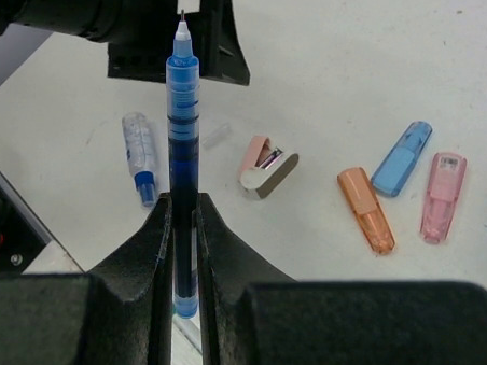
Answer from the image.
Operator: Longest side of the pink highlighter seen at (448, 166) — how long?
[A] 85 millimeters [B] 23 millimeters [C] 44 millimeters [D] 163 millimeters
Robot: [A] 85 millimeters
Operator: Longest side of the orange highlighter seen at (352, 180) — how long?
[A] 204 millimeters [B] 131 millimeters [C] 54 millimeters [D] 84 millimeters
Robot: [D] 84 millimeters
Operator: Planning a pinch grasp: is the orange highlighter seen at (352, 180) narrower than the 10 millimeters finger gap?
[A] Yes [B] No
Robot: [B] No
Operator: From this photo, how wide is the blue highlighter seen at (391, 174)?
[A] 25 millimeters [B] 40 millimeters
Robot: [A] 25 millimeters
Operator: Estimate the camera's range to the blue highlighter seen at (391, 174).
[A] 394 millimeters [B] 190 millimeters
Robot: [A] 394 millimeters
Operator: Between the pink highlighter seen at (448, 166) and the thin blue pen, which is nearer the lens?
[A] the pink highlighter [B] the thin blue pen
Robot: [B] the thin blue pen
